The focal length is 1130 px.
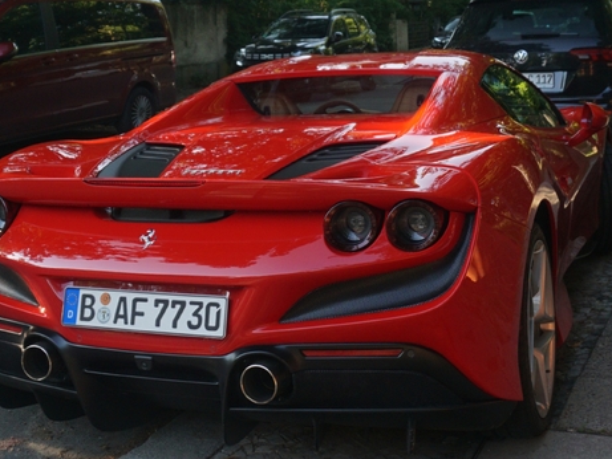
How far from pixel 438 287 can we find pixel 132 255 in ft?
3.06

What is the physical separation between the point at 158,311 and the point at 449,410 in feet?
3.00

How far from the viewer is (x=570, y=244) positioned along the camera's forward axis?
5.04 m

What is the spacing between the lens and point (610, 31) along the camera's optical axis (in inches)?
398

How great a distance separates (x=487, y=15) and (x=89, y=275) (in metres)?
7.92

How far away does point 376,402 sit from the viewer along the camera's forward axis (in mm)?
3294

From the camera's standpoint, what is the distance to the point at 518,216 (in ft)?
11.9

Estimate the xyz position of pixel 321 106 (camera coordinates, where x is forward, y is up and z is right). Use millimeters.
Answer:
(5038, 547, 71)

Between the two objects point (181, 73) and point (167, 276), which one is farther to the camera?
point (181, 73)

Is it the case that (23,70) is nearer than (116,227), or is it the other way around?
(116,227)

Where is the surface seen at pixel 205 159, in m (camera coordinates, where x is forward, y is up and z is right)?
(3.84, 0.24, -0.34)

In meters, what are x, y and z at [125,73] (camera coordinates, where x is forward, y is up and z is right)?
(14.62, 2.03, -2.35)

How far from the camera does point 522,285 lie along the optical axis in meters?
3.56

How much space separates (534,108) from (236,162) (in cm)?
205

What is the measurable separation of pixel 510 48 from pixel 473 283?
739cm

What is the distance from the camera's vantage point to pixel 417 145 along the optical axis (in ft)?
12.5

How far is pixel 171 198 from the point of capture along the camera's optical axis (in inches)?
133

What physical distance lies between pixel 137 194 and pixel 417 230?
863mm

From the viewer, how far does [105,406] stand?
3.53 m

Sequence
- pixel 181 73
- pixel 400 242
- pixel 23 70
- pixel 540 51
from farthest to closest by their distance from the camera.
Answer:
pixel 181 73
pixel 23 70
pixel 540 51
pixel 400 242

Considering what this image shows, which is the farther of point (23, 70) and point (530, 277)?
point (23, 70)

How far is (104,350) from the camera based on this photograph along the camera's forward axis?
340cm

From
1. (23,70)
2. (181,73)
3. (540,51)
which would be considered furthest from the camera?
(181,73)
